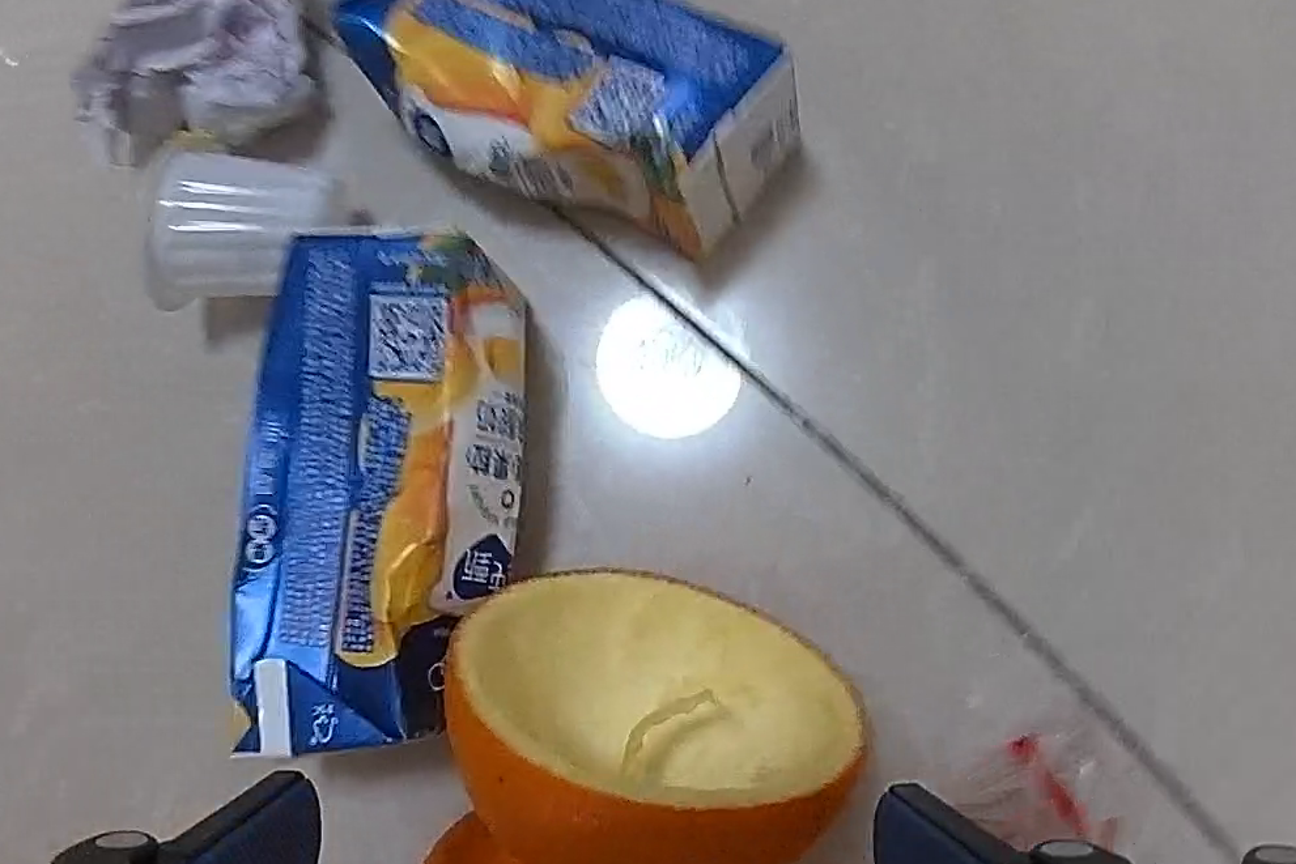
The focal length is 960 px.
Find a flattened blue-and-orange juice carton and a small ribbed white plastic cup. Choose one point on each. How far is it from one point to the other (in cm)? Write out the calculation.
Flattened blue-and-orange juice carton: pixel (370, 493), depth ≈ 18.7 cm
Small ribbed white plastic cup: pixel (236, 228), depth ≈ 20.5 cm
Difference across the image ≈ 7.8 cm
Depth difference = 20.5 - 18.7 = 1.8 cm
Total distance = √(difference across the image² + depth difference²) = √(7.8² + 1.8²) = 8.0 cm
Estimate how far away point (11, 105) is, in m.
0.25
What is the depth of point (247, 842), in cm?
9.9
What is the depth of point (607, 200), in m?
0.20
